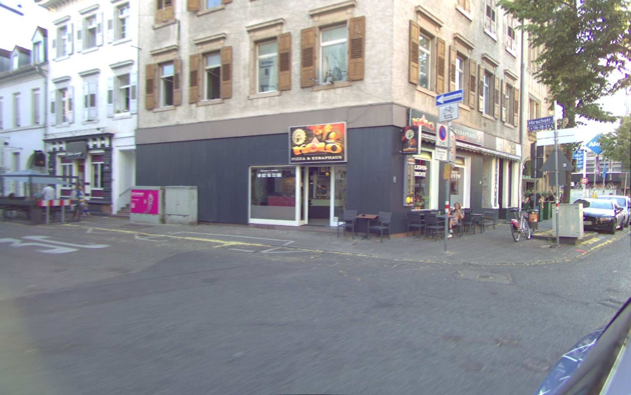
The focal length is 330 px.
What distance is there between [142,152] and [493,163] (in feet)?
56.7

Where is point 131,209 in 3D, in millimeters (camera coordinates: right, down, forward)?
(-8420, 709, 15323)

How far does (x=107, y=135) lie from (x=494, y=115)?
19.8m

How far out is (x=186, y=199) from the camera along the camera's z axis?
1384 cm

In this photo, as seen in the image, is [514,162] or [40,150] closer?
[514,162]

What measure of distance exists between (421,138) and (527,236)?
207 inches

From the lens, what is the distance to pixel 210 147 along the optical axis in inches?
548

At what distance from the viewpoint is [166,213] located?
1439 cm

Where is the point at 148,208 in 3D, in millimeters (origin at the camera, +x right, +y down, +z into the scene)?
(-7392, 663, 14824)

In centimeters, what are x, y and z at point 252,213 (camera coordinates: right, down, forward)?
(-236, 75, 1316)

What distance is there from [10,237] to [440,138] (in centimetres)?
1309

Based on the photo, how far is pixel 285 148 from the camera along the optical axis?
1231 centimetres

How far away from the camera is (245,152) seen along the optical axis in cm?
1309

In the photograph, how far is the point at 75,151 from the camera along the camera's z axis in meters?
18.4

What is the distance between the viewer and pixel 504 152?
16.1m

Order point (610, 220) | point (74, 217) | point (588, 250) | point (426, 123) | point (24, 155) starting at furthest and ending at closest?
point (24, 155) > point (74, 217) > point (610, 220) > point (426, 123) > point (588, 250)

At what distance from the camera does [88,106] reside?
18.1m

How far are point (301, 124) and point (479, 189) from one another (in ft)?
29.2

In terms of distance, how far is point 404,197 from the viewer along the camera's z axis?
11.0m

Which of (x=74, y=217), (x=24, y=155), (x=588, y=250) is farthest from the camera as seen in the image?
(x=24, y=155)

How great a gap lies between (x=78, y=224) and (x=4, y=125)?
49.3ft

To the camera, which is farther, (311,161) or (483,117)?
(483,117)

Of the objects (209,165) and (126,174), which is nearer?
(209,165)
